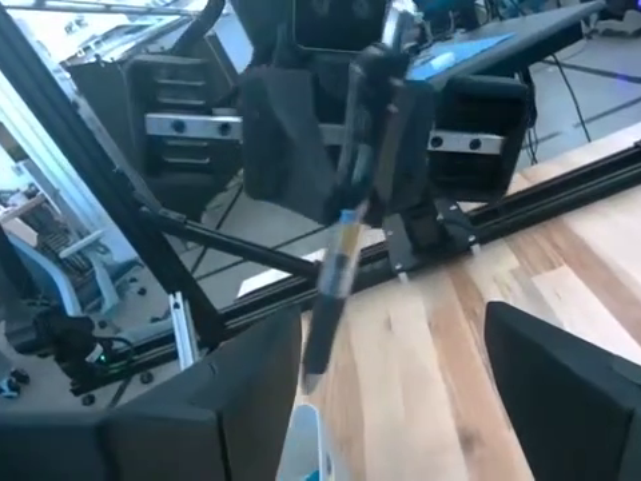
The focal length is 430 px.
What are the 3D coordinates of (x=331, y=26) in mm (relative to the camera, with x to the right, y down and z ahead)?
(6, -101, 205)

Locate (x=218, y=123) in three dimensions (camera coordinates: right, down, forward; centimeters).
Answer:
(-4.6, -5.4, 20.3)

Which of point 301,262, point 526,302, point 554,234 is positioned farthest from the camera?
point 301,262

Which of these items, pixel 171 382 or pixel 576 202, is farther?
pixel 576 202

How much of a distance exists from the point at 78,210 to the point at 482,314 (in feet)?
11.390

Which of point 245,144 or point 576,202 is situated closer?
point 245,144

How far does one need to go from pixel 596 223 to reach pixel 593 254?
0.065 meters

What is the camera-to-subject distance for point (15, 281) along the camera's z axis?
640mm

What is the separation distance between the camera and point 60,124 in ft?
1.768

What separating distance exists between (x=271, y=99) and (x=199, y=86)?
48 millimetres

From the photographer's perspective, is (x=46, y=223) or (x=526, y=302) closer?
(x=526, y=302)

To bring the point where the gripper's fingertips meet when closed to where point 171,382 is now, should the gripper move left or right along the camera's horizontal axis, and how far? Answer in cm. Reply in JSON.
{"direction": "left", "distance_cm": 4.1}

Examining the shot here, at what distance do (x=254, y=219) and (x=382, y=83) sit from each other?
3.888 m

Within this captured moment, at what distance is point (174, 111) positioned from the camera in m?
0.204

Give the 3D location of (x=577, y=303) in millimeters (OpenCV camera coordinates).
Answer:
(266, 66, 428)

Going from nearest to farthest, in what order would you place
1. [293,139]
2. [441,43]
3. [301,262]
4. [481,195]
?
[293,139] < [481,195] < [301,262] < [441,43]

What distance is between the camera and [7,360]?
283.6 cm

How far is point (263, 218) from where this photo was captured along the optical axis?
153.06 inches

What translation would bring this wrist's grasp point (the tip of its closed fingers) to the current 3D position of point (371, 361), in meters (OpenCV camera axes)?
(0.042, 0.120, 0.389)

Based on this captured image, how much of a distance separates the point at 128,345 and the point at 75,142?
0.362m

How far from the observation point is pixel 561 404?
0.232 feet

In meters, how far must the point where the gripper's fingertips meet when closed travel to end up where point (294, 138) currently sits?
0.089

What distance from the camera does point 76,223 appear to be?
3.320 meters

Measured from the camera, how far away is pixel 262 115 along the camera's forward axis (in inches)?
7.20

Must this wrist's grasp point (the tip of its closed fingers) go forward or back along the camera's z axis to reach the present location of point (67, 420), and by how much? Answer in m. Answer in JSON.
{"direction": "back", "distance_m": 0.071}

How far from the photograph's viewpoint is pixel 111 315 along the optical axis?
246.2cm

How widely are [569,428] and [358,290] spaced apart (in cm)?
56.6
